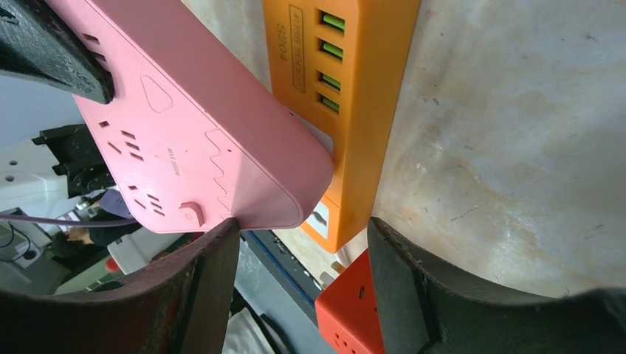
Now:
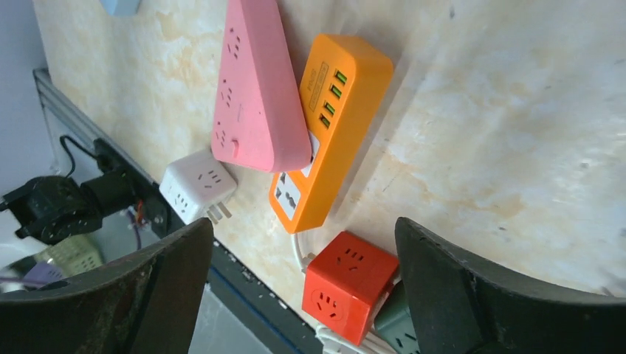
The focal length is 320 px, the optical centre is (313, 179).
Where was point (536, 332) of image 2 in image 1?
on the gripper
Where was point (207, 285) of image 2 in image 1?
[245, 242]
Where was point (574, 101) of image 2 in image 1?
out of view
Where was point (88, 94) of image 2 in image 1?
hidden
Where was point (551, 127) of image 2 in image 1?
out of view
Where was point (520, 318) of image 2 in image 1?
on the gripper
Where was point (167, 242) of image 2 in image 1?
on the gripper
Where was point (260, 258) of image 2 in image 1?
[292, 236]
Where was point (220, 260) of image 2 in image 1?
hidden
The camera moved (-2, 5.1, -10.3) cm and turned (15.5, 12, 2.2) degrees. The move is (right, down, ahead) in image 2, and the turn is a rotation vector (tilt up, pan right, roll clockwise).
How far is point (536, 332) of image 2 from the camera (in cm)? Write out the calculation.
In image 1: it moves with the camera, so can't triangulate
Depth ≈ 5.7 cm
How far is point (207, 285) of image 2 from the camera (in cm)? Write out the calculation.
In image 1: (245, 242)
Lens distortion: small
With the camera's turn undone = (245, 242) rotated by (-15.5, -12, -2.2) degrees = (164, 353)
Disparity in y = 353 - 285 = 68 px
Pixels from centre = 353 - 179 = 174 px
Depth = (focal length · move down - pixels from centre · move ahead) / disparity = (320 · 5.1 - 174 · (-10.3)) / 68 = (1632 - (-1792.2)) / 68 = 3424.2 / 68 = 50.4 cm
